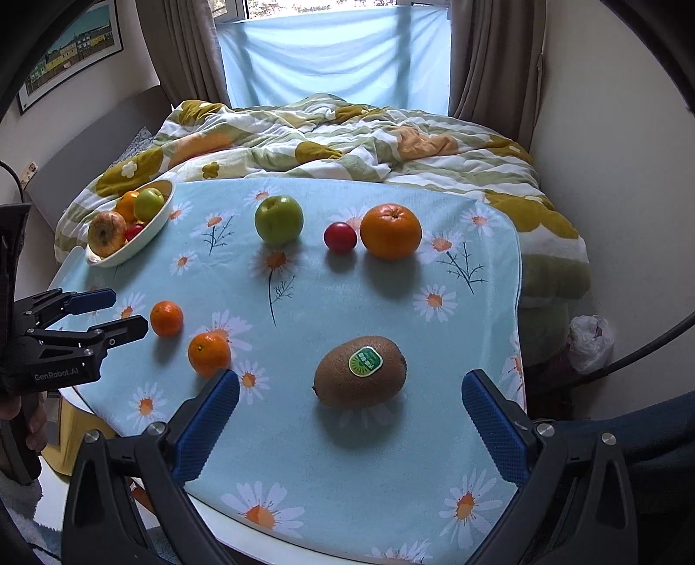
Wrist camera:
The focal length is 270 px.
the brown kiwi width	4.6 centimetres
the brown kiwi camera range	16.5 centimetres
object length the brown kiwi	6.5 centimetres
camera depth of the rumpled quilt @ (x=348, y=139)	82.3 centimetres
